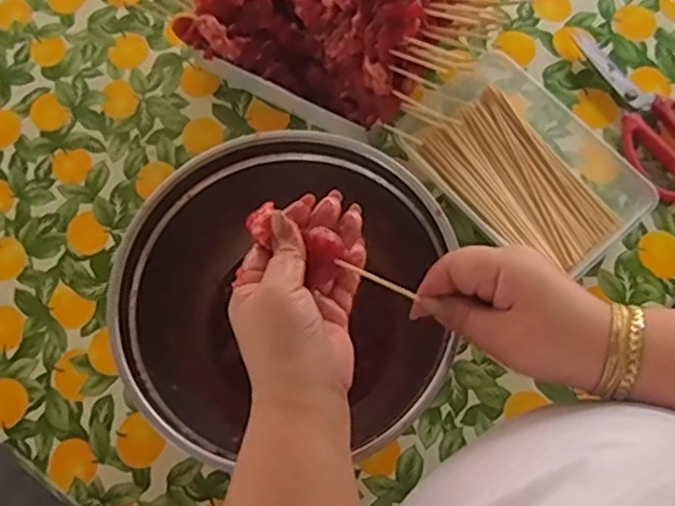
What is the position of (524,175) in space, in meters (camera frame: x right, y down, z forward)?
(0.190, -0.079, 0.672)

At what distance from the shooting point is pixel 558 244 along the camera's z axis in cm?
64.9

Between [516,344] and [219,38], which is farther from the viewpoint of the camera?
[219,38]

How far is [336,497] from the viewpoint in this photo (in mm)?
376

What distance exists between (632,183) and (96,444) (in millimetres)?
585

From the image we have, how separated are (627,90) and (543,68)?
92 millimetres

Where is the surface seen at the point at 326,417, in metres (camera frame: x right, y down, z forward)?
(-0.006, 0.096, 0.389)

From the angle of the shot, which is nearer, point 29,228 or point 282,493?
point 282,493

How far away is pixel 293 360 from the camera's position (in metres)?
0.394

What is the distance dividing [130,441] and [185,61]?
41.8 centimetres

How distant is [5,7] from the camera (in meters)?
0.794

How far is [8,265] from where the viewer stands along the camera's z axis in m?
0.691

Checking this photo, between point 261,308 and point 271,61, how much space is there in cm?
36.7

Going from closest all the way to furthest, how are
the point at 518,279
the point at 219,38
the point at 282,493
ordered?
1. the point at 282,493
2. the point at 518,279
3. the point at 219,38

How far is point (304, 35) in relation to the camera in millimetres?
694

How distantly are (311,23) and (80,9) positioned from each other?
1.008ft

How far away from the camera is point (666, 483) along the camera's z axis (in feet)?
0.787

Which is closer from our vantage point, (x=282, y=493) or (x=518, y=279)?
(x=282, y=493)

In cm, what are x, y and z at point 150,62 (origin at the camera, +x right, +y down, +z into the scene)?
(-21.2, -21.6, 75.8)

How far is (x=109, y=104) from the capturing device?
29.29 inches

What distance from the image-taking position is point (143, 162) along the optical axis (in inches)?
28.30

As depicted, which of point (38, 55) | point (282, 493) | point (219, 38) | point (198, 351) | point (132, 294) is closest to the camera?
point (282, 493)

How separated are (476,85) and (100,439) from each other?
0.532 meters
